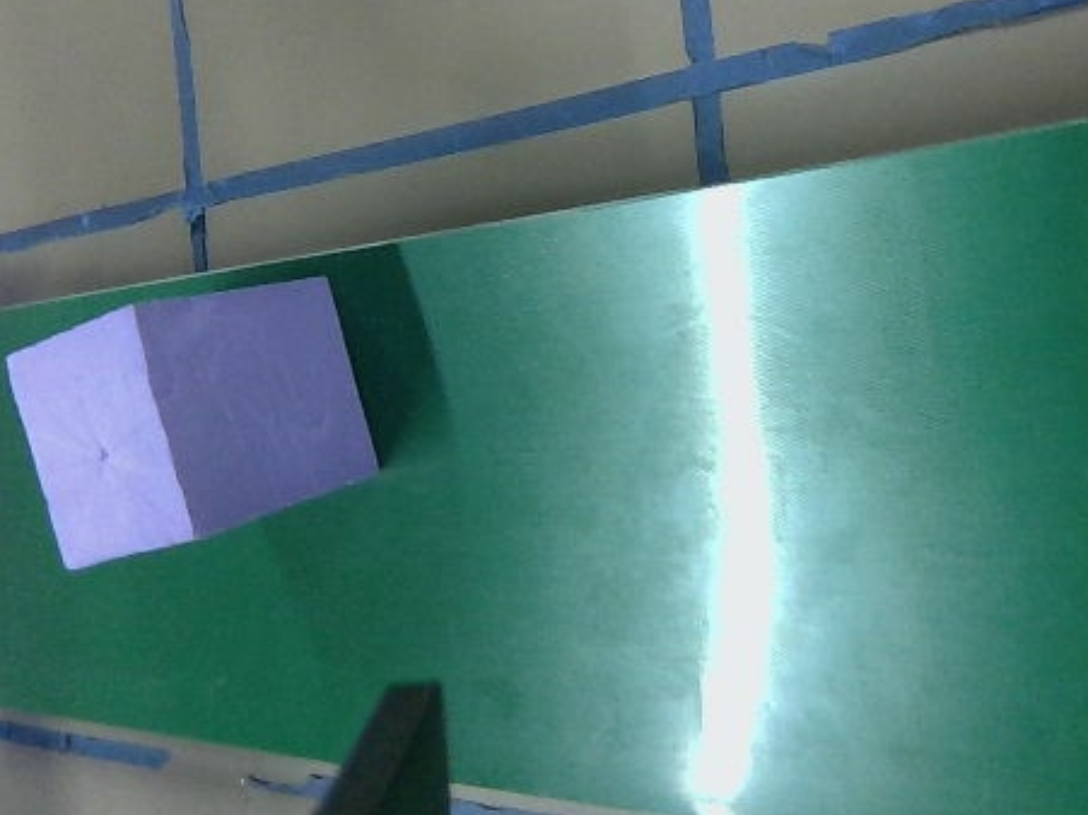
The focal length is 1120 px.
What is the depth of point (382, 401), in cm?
31.6
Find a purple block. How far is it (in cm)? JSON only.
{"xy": [186, 418], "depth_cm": 27.8}
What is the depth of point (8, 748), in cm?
55.7
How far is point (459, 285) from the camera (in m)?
0.300
